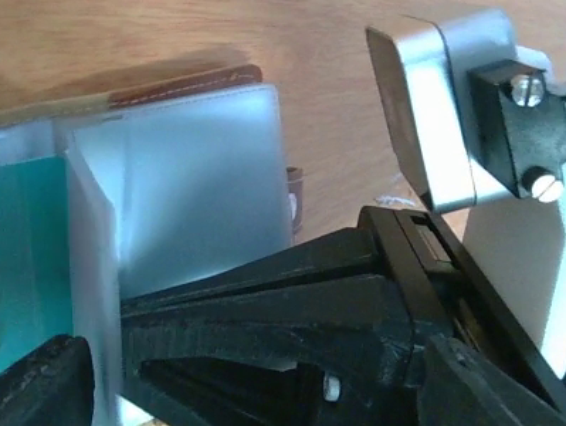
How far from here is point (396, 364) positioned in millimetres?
119

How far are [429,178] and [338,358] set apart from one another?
0.141 ft

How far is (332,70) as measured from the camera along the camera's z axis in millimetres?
223

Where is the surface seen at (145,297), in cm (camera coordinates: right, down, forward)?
(-3.6, 2.2, 14.7)

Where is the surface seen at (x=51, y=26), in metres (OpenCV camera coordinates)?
(-0.055, -0.044, 0.126)

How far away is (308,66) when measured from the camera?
21.0cm

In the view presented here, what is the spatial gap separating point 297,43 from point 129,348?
0.123 metres

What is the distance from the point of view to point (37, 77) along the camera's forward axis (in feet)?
0.411

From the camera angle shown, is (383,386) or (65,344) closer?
(65,344)

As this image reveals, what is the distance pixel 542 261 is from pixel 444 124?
3.7cm

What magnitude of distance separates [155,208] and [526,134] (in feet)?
0.292

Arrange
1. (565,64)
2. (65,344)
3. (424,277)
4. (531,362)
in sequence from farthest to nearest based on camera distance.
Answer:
(565,64) → (424,277) → (531,362) → (65,344)

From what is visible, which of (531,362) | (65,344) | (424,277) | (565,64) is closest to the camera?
(65,344)

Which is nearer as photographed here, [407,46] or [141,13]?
[407,46]

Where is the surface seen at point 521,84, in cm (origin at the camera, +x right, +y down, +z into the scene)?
(4.2, -2.3, 9.8)

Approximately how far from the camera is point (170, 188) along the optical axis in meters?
0.145

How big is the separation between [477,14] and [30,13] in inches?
3.82

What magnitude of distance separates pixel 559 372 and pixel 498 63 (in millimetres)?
66

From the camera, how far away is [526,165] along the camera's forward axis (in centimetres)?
10.4

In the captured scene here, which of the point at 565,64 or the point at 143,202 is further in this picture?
the point at 565,64

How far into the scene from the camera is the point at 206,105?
0.147m

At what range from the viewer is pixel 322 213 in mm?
238

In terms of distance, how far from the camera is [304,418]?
5.68 inches
